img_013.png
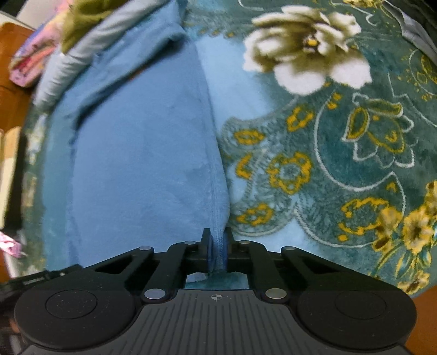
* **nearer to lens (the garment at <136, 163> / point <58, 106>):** the garment at <136, 163>
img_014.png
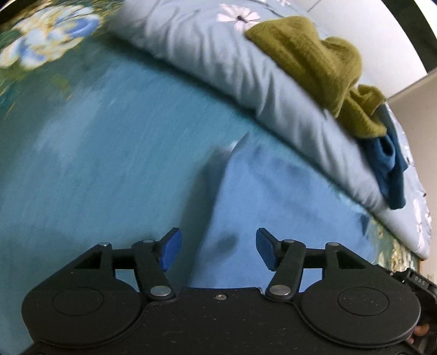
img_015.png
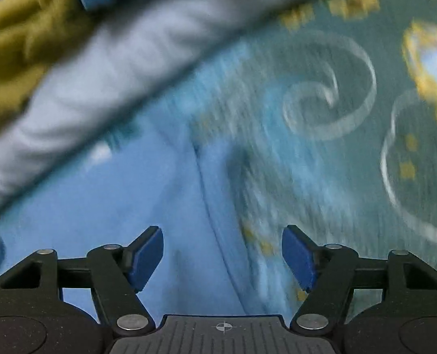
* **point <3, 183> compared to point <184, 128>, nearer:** point <184, 128>
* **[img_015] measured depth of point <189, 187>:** 23.4 centimeters
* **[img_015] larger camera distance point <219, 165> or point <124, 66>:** point <124, 66>
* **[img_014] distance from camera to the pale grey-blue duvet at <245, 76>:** 25.7 centimeters
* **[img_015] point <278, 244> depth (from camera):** 18.9 centimeters
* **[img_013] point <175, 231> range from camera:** 19.6 centimeters
